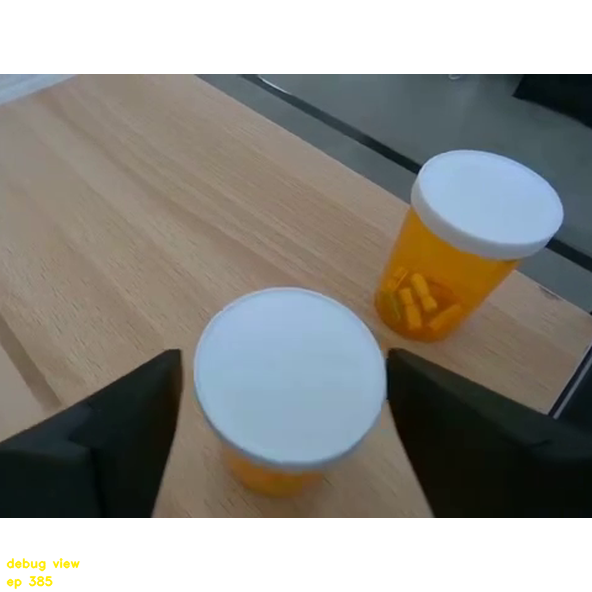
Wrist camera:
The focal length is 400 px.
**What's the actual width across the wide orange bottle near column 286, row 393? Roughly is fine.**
Approximately 41mm.

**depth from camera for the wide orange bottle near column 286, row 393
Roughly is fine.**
Approximately 86mm.

